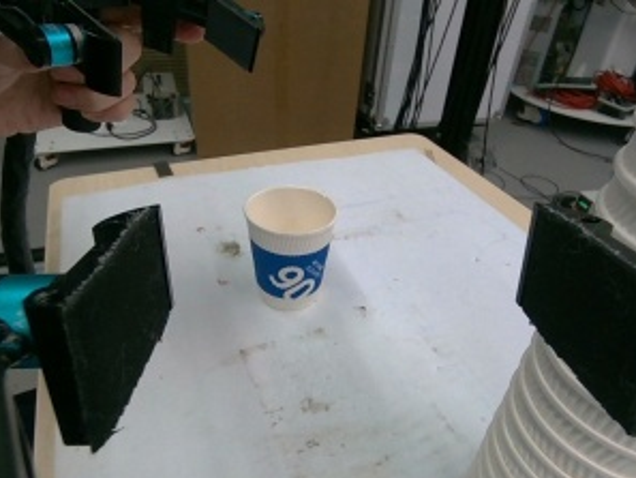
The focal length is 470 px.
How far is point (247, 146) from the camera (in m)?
2.149
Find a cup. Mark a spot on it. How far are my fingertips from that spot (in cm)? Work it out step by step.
Where the fingertips would meet: pixel (345, 283), depth ≈ 11.2 cm
Cup: pixel (290, 211), depth ≈ 41.7 cm
Ahead = object depth - fingertip depth = 41.7 - 11.2 = 30.5 cm
Right of the fingertips ≈ -2.5 cm
Down from the fingertips ≈ -4.7 cm
Straight-line distance = √(ahead² + right² + down²) = √(30.5² + (-2.5)² + (-4.7)²) = 31.0 cm
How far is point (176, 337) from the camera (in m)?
0.395
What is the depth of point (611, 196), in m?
0.153
